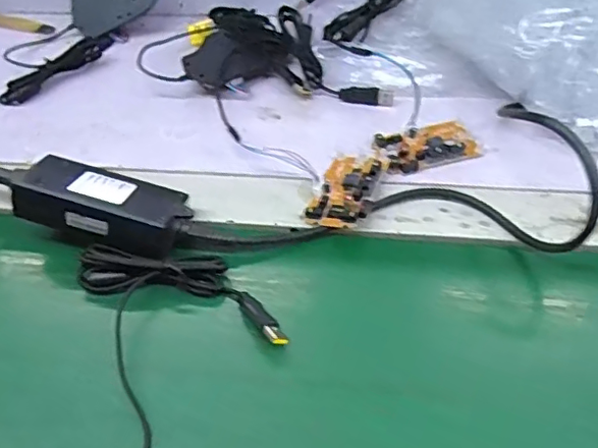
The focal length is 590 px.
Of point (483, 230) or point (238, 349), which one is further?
point (483, 230)

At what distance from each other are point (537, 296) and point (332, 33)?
0.972 feet

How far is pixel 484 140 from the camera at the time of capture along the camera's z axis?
1.616ft

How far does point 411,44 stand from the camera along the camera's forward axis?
0.563m

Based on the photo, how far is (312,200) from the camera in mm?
449

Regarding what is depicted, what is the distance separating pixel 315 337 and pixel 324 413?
0.052m

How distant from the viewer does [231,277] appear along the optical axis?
15.83 inches

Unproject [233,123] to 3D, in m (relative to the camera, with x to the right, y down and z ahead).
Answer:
(-0.056, -0.085, 0.503)

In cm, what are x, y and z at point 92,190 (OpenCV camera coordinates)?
(-14.5, -2.3, 40.0)

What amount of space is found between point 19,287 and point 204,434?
0.175 metres

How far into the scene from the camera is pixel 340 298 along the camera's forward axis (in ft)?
1.353

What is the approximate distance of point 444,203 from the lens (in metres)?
0.450

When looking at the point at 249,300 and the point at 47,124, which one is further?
the point at 47,124

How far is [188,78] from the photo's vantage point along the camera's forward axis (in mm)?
526

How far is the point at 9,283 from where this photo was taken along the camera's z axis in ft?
1.307

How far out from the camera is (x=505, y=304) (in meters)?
0.434

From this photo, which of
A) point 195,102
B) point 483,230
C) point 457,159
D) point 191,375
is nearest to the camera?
point 191,375

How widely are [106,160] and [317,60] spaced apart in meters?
0.207

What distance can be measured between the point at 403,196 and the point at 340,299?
9.7cm

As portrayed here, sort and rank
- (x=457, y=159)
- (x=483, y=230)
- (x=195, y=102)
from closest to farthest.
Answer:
(x=483, y=230)
(x=457, y=159)
(x=195, y=102)

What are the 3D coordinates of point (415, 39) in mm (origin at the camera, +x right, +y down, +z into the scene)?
(105, -169, 564)

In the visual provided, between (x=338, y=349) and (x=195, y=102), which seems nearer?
(x=338, y=349)

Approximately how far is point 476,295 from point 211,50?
31.5 centimetres
